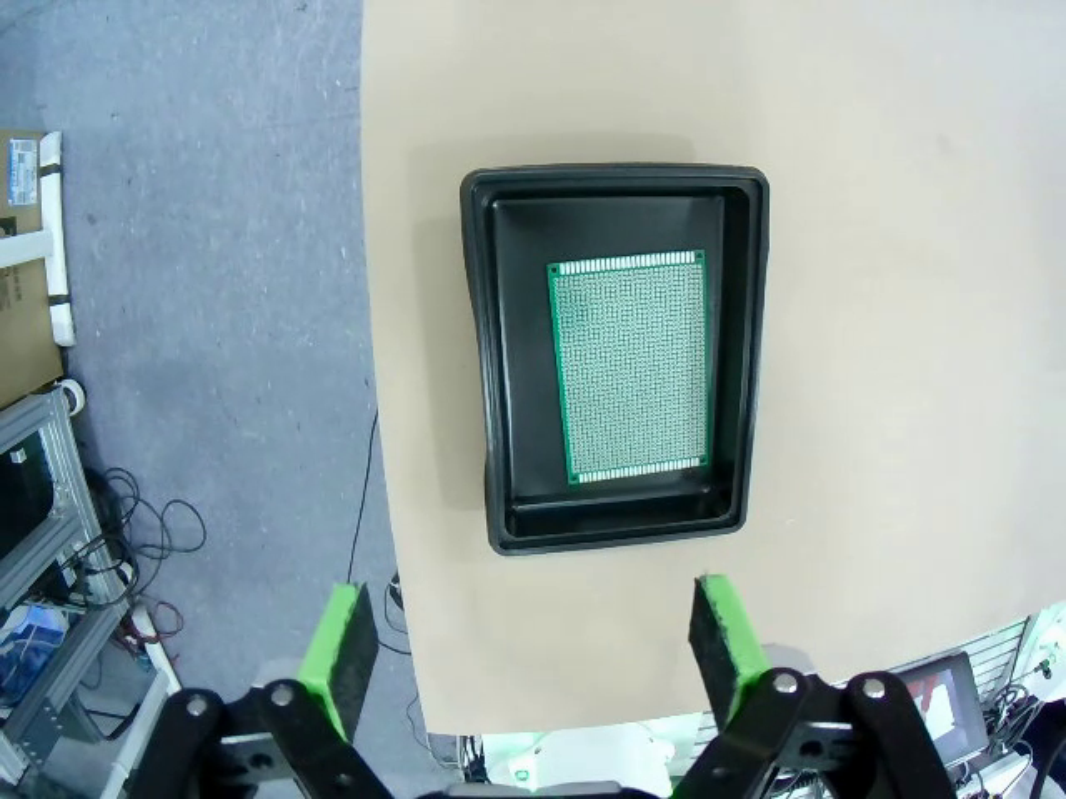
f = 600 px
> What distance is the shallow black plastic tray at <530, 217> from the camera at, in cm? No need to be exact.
about 27 centimetres
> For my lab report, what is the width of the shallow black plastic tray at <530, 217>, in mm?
about 132 millimetres
